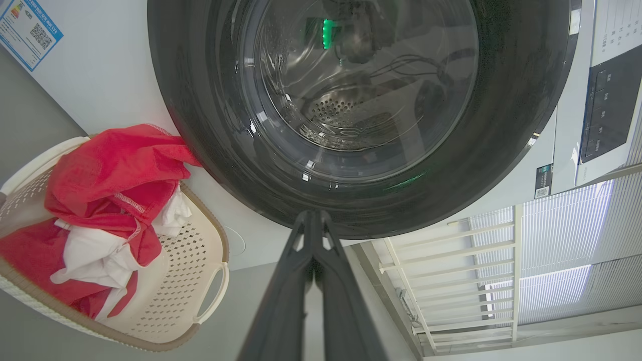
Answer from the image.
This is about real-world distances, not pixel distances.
line length the spot at (118, 283) to the spot at (153, 24):
368 millimetres
line length the spot at (434, 57) to the spot at (543, 65):
122 millimetres
line length the spot at (409, 280) to the spot at (382, 285):
253 millimetres
sensor-to-spot at (118, 283) distance:
363 millimetres
depth reading for the spot at (153, 24):
262 millimetres
the spot at (543, 65) z-depth:
257 millimetres
the spot at (75, 192) distance to camera:
298 millimetres
farther from lens, the spot at (409, 280) or the spot at (434, 57):
The spot at (409, 280)
